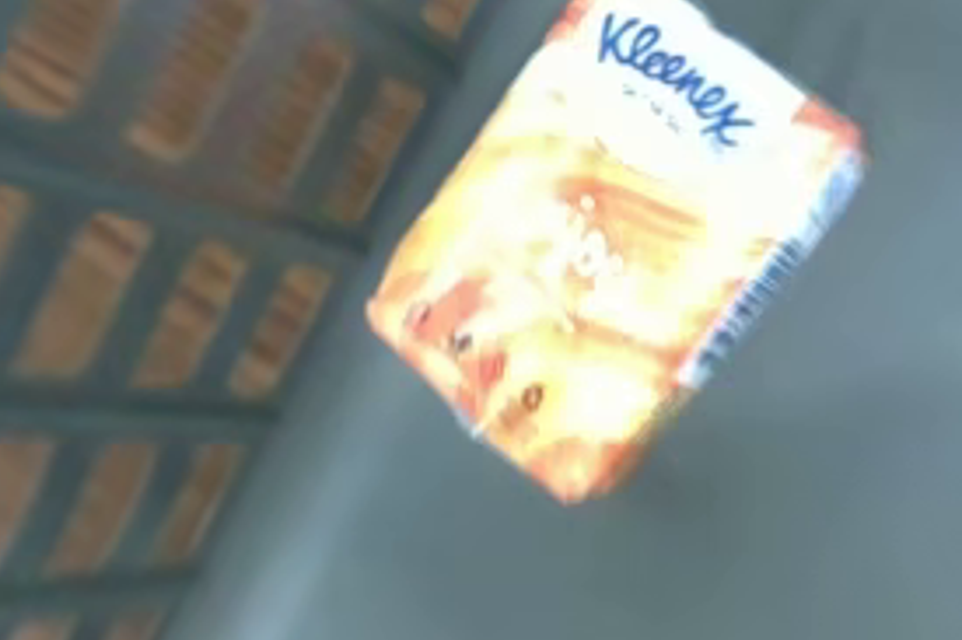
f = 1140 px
The camera is separated from the orange tissue pack by 180 mm.
Side to side, the width of the orange tissue pack is about 53 mm.
The actual length of the orange tissue pack is close to 75 mm.
